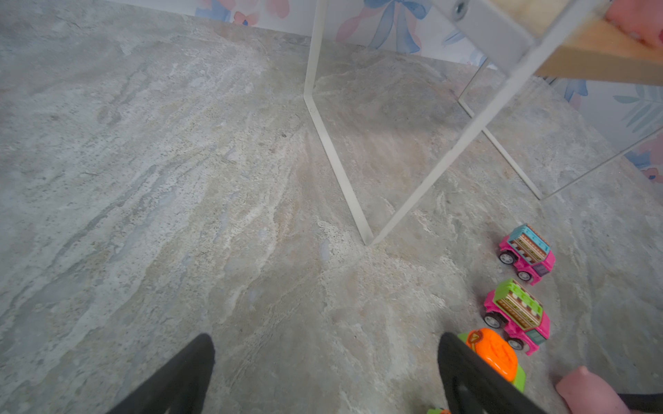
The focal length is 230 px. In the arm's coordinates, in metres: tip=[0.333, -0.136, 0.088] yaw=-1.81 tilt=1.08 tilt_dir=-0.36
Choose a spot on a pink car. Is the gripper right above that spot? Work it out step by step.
Pink car: pixel (526, 252)
Going straight down, the gripper lands at: (298, 360)
Error right in the picture ~ 0.218 m
Error up in the picture ~ 0.086 m
Picture right, in the arm's axes = (cos(yaw), sin(yaw)) = (cos(-1.81), sin(-1.81)) = (-0.237, -0.972)
Picture up, in the arm's axes = (-sin(yaw), cos(yaw)) = (0.972, -0.237)
Move = error right * picture right + error up * picture up = 0.218 * (-0.237, -0.972) + 0.086 * (0.972, -0.237) = (0.032, -0.232) m
Target = tip + move = (0.333, -0.136) + (0.032, -0.232) = (0.365, -0.368) m
Length of the move = sqrt(0.032**2 + (-0.232)**2) = 0.234 m
Lined up (within 0.02 m)? 0.234 >= 0.02, so no
